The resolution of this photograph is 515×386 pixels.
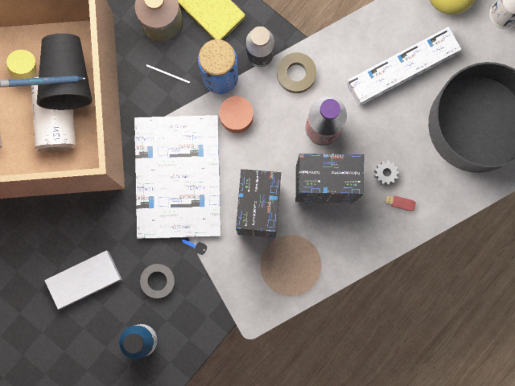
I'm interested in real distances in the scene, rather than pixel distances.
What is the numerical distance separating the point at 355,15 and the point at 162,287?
56.2 centimetres

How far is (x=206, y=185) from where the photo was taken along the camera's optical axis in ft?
5.77

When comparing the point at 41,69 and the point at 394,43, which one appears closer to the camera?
the point at 41,69

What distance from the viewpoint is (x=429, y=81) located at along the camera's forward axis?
5.871 ft

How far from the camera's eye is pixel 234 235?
1.76 meters

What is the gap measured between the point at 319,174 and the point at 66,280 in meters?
0.45

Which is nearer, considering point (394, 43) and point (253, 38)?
point (253, 38)

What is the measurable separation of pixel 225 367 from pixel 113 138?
0.85 m

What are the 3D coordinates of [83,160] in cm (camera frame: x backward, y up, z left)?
(-177.5, 5.5, 29.1)

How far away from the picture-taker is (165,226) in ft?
5.75

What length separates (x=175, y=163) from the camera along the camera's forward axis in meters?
1.76

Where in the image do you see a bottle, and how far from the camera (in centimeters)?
(325, 121), 162.0 centimeters

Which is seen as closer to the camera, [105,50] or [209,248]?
[105,50]

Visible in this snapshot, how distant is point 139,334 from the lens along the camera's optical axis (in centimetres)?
164.3

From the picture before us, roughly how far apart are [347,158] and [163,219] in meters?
0.33

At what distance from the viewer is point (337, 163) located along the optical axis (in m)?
1.62

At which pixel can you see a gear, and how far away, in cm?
[389, 169], 175.3 cm

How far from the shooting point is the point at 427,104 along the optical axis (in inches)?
70.30

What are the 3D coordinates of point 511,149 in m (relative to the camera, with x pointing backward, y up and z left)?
(-1.774, 0.073, -0.425)
